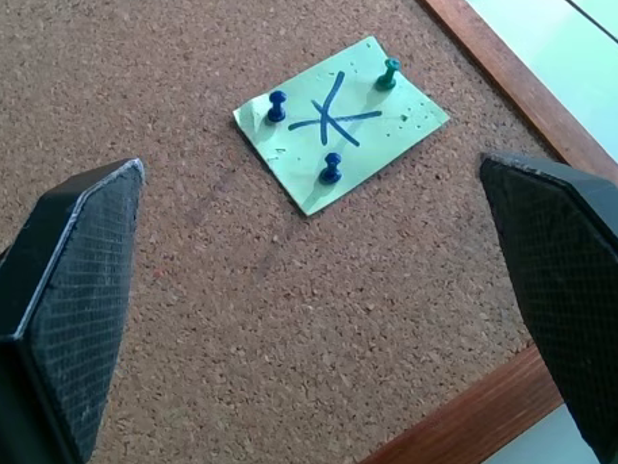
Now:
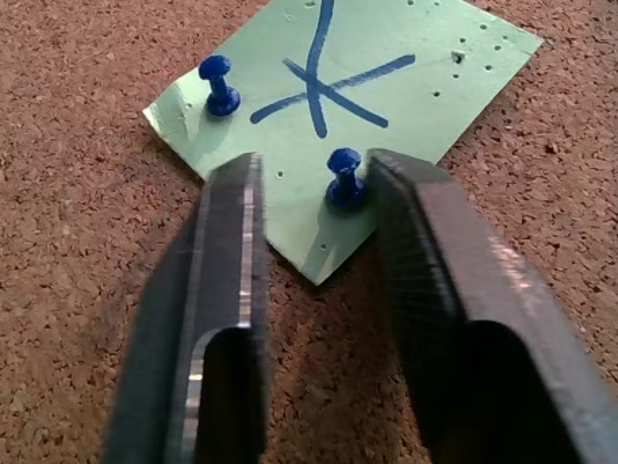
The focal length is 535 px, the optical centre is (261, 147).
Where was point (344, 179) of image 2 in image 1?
[331, 167]
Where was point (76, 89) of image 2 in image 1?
[195, 88]
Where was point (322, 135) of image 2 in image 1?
[324, 144]
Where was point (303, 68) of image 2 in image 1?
[321, 106]
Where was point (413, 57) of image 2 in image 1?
[380, 112]
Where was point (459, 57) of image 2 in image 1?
[404, 118]
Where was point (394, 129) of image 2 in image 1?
[361, 148]
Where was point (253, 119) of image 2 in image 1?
[289, 128]
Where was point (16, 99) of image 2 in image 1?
[161, 86]
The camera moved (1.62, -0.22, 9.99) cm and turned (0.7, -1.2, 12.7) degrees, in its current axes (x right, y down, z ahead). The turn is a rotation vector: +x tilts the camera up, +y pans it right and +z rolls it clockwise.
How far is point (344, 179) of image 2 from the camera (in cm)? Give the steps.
Same point in image 1: (331, 167)
Lens distortion: small
With the camera's turn undone = (331, 167) rotated by (-0.7, 1.2, -12.7) degrees = (346, 156)
Shift in y = 156 - 179 = -23 px
Pixels from centre = 156 - 147 = 9 px
Depth = (focal length × move down - pixels from centre × move ahead) / shift = (535 × (-0.22) - 9 × 9.99) / (-23) = (-117.7 - 89.91) / (-23) = -207.61 / (-23) = 9.0 cm
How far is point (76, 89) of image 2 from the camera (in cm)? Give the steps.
Same point in image 1: (195, 88)
Lens distortion: small
With the camera's turn undone = (195, 88) rotated by (-0.7, 1.2, -12.7) degrees = (196, 109)
Shift in x = 196 - 76 = 120 px
Pixels from centre = 196 - 261 = -65 px
Depth = (focal length × move right - pixels from centre × move ahead) / shift = (535 × 1.62 - (-65) × 9.99) / 120 = (866.7 - (-649.35)) / 120 = 1516.05 / 120 = 12.6 cm
